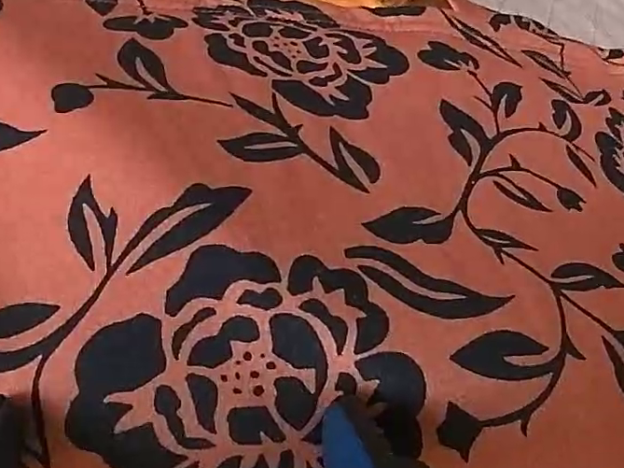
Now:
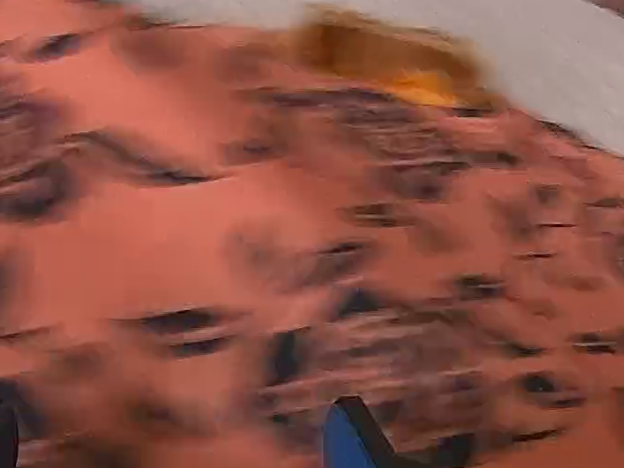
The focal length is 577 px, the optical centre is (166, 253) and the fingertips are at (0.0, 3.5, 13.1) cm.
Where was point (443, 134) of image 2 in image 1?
[363, 38]
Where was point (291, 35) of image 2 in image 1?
out of view
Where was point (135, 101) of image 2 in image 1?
out of view
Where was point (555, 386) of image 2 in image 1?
[529, 344]
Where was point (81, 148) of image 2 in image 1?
out of view
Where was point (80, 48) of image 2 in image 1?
out of view
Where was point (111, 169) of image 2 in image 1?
out of view
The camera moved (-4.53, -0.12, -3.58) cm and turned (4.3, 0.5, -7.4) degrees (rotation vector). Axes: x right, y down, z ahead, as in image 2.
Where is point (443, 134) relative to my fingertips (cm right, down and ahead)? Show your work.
Same point in image 1: (363, 38)
Lens distortion: too large to triangulate
Depth ~ 24.8 cm
Right of the camera ~ 13.2 cm
Down from the camera ~ -5.6 cm
From the fingertips = (right, down, depth) - fingertips = (13.2, -5.6, 24.8) - (0.0, 3.5, 13.1) = (13.2, -9.1, 11.7) cm
Would the fingertips close on that exact spot? no
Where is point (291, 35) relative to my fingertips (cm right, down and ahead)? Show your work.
Same point in image 1: out of view, so can't triangulate
Depth ~ 27.0 cm
Right of the camera ~ 6.3 cm
Down from the camera ~ -10.9 cm
From the fingertips = (right, down, depth) - fingertips = (6.3, -10.9, 27.0) - (0.0, 3.5, 13.1) = (6.3, -14.4, 13.9) cm
Would the fingertips close on that exact spot? no
